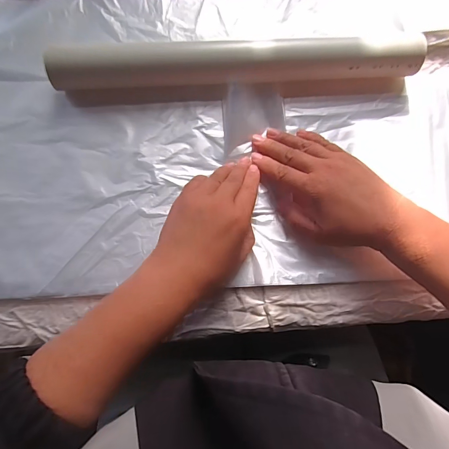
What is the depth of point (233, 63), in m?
0.308
